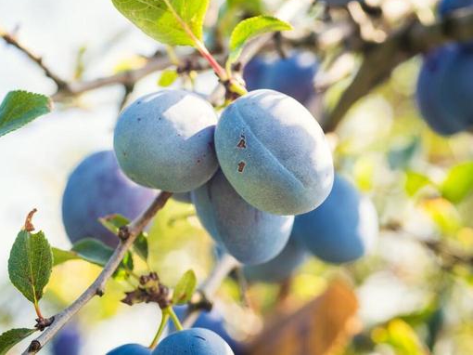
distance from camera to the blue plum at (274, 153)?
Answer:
291 mm
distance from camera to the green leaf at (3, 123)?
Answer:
333 mm
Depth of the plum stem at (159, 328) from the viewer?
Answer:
334 mm
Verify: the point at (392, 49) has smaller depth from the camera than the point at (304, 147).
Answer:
no
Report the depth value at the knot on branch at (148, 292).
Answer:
334 mm
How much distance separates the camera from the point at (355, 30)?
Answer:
472 mm
